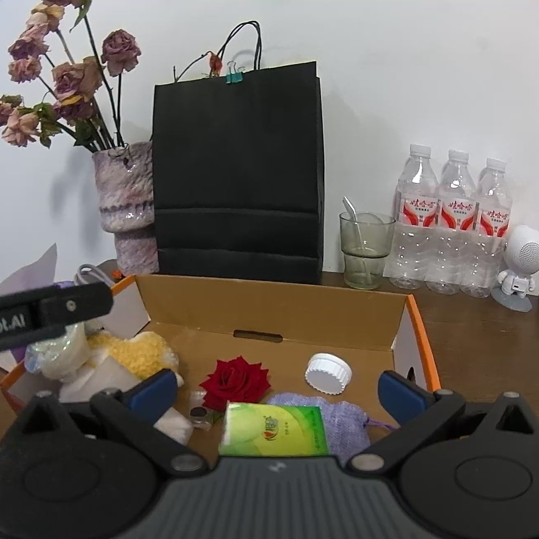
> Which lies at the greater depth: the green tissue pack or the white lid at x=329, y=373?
the white lid
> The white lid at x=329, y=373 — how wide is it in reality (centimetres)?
3.9 centimetres
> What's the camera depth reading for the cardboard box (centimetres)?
34.9 centimetres
